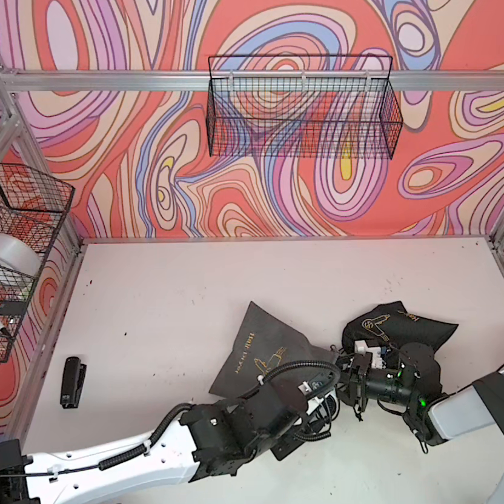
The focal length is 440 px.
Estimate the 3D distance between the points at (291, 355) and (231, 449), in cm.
32.4
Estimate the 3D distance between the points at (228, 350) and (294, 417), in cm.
40.0
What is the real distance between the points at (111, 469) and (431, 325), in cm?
73.0
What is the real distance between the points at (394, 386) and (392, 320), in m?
0.220
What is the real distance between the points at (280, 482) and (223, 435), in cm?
33.6
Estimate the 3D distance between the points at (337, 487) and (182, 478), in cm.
41.3
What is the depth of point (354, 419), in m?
0.904
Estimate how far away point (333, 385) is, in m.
0.863
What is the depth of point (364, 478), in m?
0.839
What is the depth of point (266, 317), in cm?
94.7
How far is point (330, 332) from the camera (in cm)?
103.4
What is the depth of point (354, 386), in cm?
81.2
